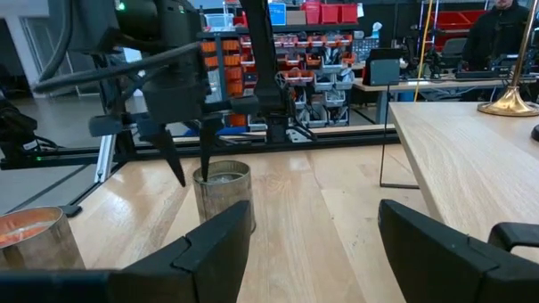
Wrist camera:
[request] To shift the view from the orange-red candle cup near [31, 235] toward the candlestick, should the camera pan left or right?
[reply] right
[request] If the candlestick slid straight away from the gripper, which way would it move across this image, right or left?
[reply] right
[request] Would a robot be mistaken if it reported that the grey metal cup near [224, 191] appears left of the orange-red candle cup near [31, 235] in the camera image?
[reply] yes
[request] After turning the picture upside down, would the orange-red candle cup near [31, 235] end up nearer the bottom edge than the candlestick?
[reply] no
